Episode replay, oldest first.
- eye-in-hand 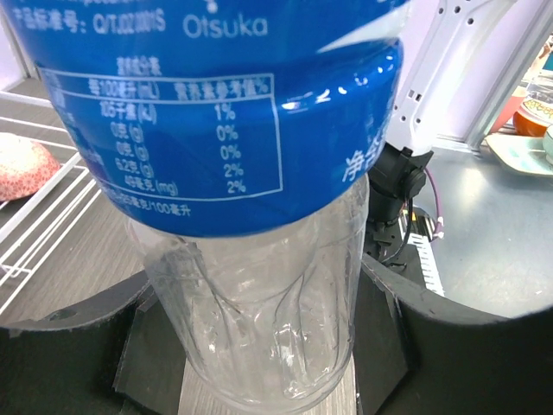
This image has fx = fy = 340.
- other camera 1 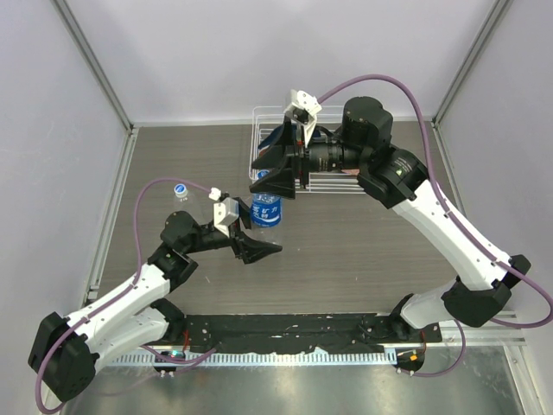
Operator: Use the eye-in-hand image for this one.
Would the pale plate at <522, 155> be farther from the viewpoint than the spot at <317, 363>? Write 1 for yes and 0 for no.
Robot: 1
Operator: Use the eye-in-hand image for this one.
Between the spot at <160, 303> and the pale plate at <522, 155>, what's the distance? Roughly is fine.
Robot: Around 82cm.
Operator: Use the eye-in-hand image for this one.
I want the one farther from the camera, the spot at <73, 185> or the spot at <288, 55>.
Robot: The spot at <73, 185> is the more distant one.
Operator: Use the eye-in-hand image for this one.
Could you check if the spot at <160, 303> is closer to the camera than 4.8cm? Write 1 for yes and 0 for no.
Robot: 0
